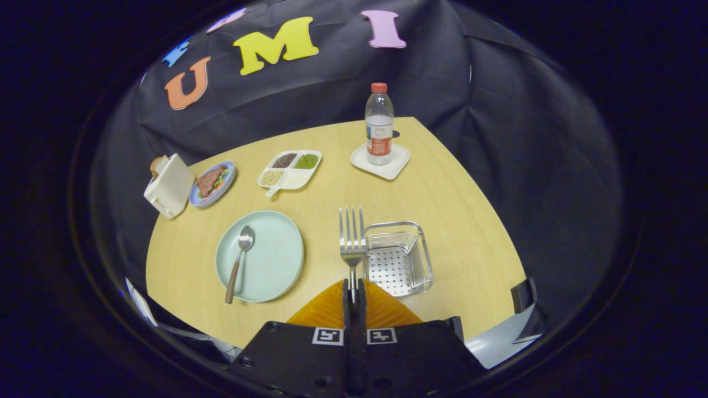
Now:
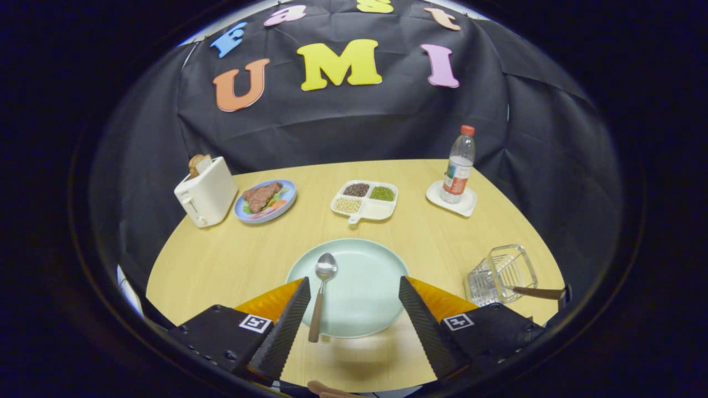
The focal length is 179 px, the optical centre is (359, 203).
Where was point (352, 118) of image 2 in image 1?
[290, 90]
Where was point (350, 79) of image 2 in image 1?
[286, 56]
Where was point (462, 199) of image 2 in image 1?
[392, 160]
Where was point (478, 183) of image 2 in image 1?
[420, 142]
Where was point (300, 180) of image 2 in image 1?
[242, 158]
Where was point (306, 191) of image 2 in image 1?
[245, 168]
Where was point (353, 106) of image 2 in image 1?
[292, 79]
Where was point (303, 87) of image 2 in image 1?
[242, 73]
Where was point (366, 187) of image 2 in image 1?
[293, 156]
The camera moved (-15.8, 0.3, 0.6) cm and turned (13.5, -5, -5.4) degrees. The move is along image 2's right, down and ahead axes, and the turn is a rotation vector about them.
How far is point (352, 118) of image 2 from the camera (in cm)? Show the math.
In image 1: (290, 90)
Lens distortion: too large to triangulate
Estimated depth ≈ 69.6 cm
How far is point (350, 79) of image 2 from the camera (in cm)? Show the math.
In image 1: (286, 56)
Lens distortion: too large to triangulate
Estimated depth ≈ 57.6 cm
